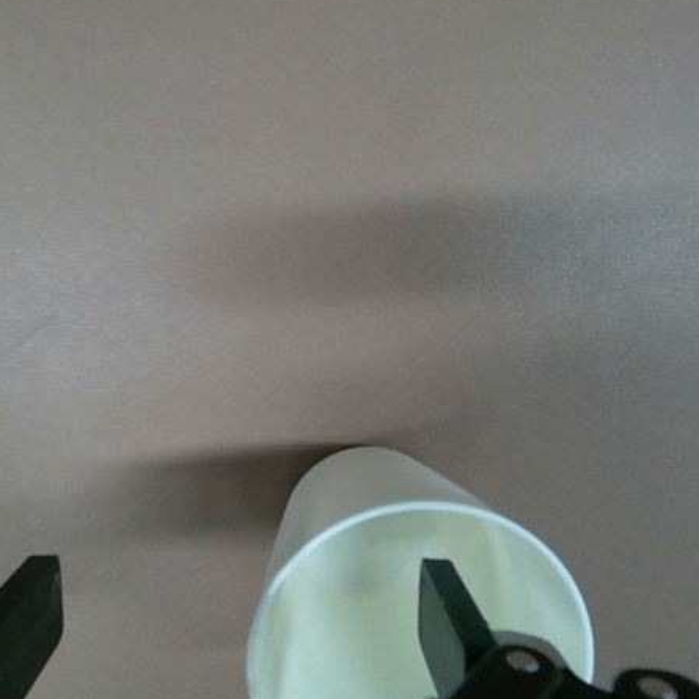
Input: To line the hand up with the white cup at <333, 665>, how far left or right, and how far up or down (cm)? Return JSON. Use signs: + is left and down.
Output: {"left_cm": -2.6, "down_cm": 2.7}
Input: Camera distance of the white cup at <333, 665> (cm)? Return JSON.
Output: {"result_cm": 17.6}
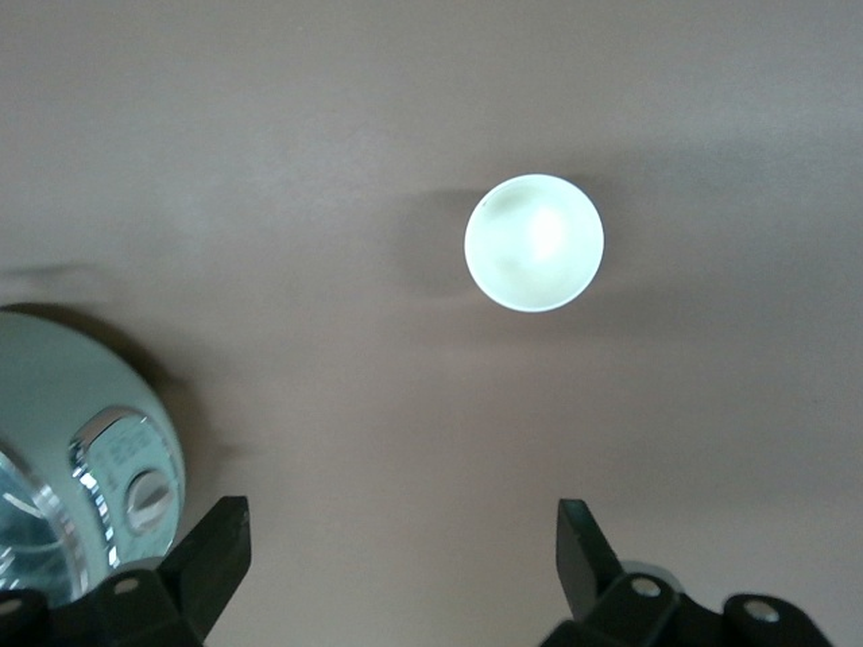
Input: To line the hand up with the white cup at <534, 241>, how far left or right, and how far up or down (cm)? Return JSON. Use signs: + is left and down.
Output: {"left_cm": -7.9, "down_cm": -10.5}
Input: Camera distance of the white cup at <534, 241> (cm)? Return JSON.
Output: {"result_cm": 36.3}
